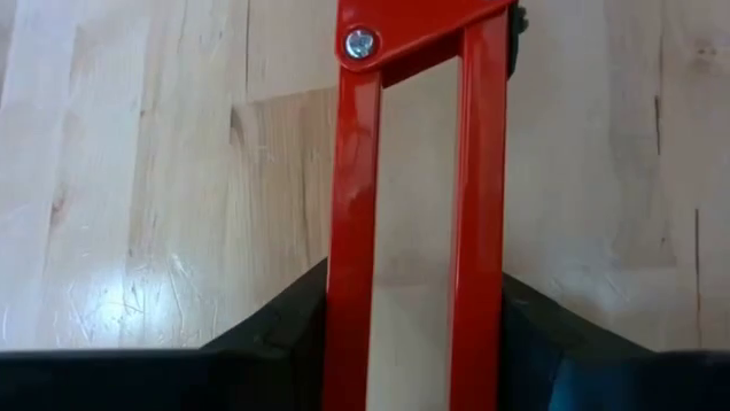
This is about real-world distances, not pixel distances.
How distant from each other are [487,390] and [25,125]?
0.23 m

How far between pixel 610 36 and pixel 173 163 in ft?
0.53

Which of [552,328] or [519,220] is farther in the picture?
[519,220]

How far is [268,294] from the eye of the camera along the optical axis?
12.8 cm

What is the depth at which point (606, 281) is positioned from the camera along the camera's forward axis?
0.10 metres

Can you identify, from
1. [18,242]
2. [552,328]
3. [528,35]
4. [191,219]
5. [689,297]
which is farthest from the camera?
[18,242]

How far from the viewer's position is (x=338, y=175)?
0.08 m

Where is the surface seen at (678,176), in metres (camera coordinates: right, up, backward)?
(0.086, 0.008, -0.100)

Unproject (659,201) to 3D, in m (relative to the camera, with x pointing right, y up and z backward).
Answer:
(0.081, 0.001, -0.100)

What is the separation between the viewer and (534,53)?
0.12 m

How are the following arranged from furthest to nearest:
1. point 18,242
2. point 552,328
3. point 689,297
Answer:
point 18,242 → point 689,297 → point 552,328

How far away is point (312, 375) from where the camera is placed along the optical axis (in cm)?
6.8

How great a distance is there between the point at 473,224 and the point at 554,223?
4.6cm

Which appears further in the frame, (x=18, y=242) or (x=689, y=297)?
(x=18, y=242)

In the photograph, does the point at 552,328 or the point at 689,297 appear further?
the point at 689,297

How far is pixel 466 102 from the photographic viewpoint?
0.255 feet

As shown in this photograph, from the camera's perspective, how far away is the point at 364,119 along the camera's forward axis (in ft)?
0.26

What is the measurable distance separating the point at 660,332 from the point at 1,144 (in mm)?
278

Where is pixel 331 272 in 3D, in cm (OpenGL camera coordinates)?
(-0.7, -1.4, -7.7)

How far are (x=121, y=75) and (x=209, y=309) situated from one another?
0.381 ft

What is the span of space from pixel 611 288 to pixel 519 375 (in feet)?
0.16

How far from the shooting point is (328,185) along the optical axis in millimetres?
129

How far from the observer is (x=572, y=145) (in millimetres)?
109
